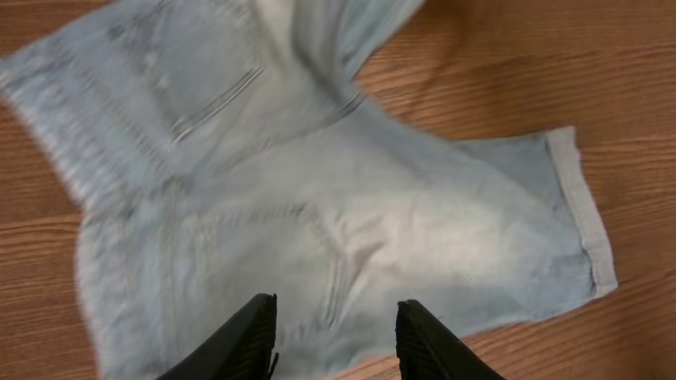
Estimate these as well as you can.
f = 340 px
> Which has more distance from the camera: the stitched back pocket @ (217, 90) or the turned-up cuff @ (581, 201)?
the turned-up cuff
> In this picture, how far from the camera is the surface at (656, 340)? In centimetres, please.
about 39.3 centimetres
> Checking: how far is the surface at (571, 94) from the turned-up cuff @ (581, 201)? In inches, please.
about 5.2 inches
